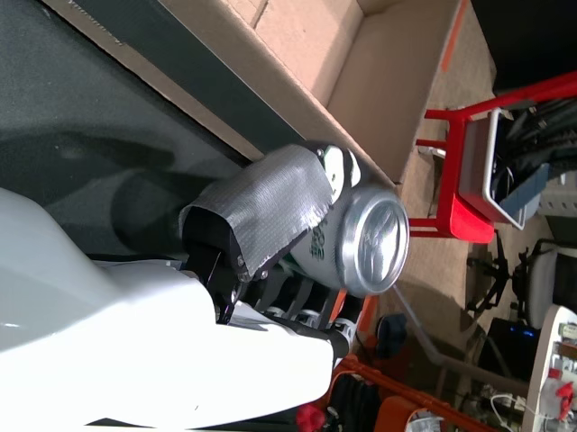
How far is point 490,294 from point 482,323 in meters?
0.404

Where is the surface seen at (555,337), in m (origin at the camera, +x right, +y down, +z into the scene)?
(0.818, 0.370, 1.085)

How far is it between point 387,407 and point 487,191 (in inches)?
26.75

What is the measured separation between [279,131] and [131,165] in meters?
0.088

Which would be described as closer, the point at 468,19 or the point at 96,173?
the point at 96,173

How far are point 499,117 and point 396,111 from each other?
38.97 inches

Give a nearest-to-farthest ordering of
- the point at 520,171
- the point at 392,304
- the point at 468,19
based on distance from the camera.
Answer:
the point at 520,171, the point at 392,304, the point at 468,19

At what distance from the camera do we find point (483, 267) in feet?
7.960

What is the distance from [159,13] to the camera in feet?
0.460

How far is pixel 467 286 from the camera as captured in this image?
231.3 centimetres

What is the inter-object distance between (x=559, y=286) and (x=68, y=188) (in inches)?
114.71

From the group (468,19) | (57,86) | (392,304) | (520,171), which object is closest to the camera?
(57,86)

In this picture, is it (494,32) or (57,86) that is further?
(494,32)

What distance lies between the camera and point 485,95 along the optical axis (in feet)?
8.031

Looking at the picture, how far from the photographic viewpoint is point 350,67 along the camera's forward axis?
315mm

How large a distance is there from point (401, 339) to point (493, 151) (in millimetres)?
923

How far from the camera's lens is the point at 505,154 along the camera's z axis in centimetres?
105.1

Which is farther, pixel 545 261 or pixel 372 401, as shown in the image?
pixel 545 261

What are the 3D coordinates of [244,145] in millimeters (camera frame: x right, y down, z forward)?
(-32, -50, 244)

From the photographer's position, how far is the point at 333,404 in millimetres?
1036

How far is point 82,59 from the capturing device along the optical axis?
17.8cm

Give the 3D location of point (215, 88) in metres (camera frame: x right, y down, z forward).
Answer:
(-0.039, -0.068, 0.186)

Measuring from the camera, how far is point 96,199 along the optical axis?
0.189 meters
